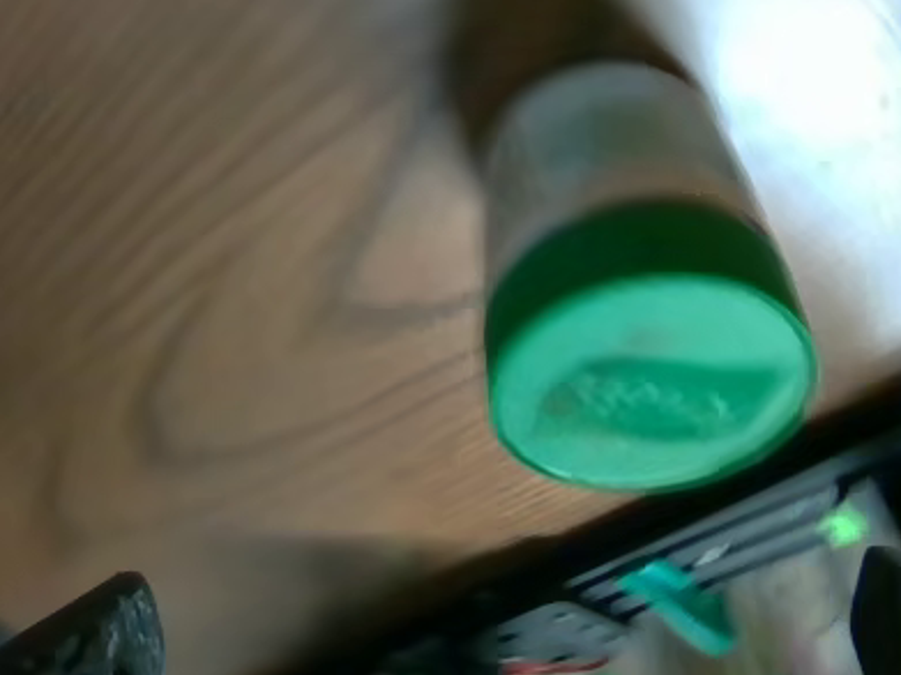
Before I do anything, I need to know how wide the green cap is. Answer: 0.059 m.
